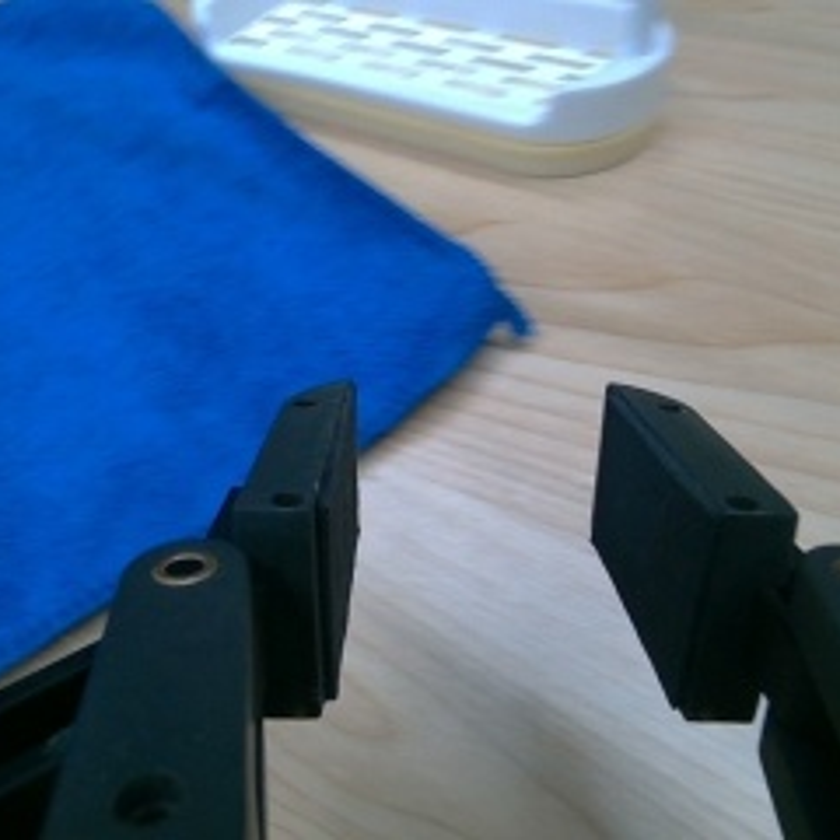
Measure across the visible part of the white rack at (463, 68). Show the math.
Actual size ≈ 13.3 cm
Edges: (250, 87), (663, 87)
Size in pixels = 663 - 250 = 413 px
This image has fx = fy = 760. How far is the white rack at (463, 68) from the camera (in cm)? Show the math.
Distance = focal length * actual size / size in pixels = 760 * 13.3 / 413 = 24.5 cm
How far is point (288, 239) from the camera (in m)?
0.208
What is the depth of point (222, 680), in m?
0.056
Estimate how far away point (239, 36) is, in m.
0.267
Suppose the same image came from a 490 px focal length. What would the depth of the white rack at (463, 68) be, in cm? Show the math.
Distance = focal length * actual size / size in pixels = 490 * 13.3 / 413 = 15.8 cm
